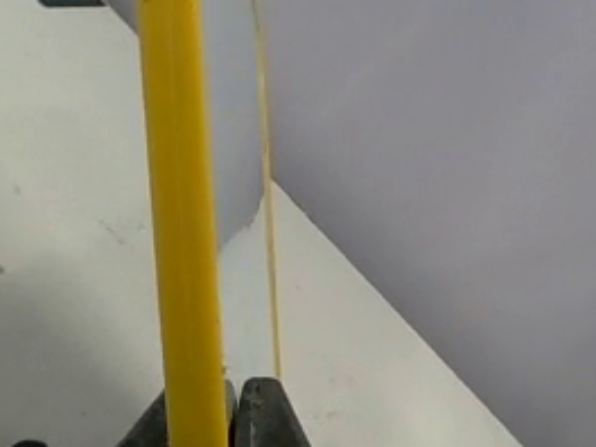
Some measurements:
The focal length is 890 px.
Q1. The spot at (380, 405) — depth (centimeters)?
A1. About 64.3 cm

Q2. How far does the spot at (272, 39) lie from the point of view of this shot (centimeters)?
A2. About 83.9 cm

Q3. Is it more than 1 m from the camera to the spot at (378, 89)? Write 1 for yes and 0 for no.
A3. 0

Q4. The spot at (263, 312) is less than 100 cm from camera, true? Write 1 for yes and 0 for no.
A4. 1

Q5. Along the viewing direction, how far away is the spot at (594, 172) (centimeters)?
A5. About 79.1 cm

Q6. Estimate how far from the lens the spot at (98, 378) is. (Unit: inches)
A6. About 17.4 in

